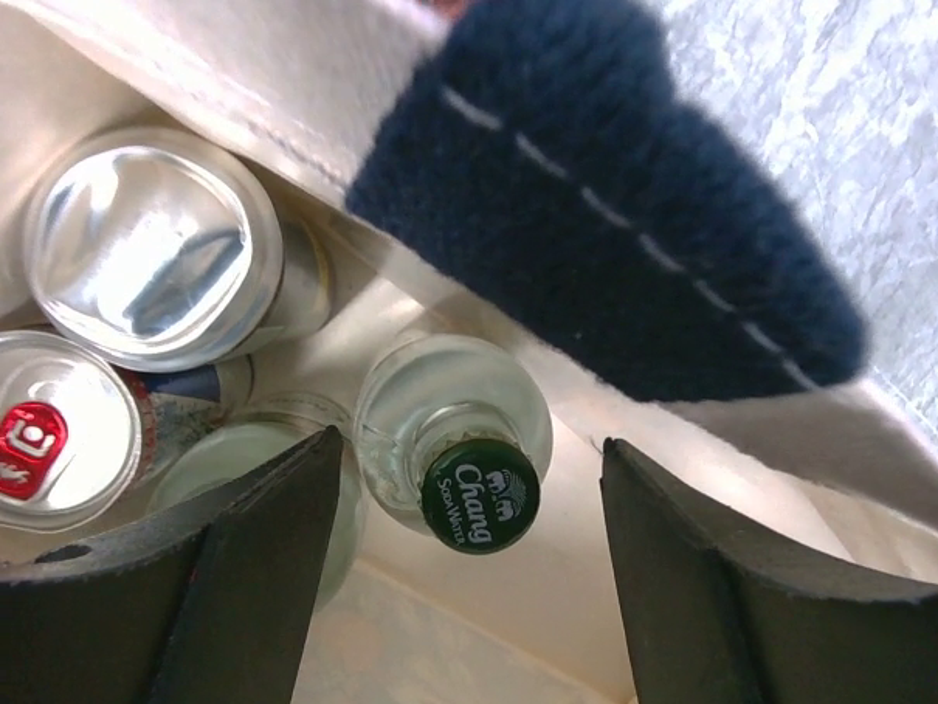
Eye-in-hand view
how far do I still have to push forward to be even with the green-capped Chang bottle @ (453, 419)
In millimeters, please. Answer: Roughly 7 millimeters.
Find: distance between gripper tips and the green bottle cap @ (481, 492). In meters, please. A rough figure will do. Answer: Roughly 0.02 meters.
